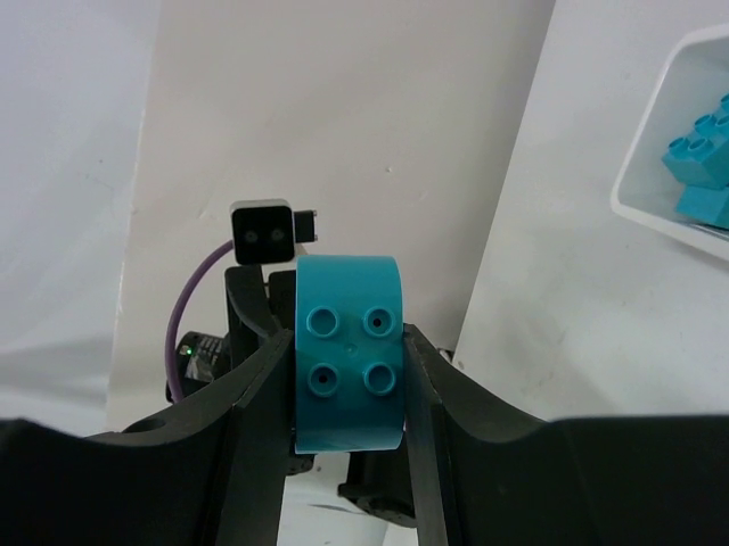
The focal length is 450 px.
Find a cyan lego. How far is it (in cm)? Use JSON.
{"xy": [350, 389], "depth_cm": 12.6}
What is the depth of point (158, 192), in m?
0.717
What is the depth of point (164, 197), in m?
0.719
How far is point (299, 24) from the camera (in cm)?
65.9
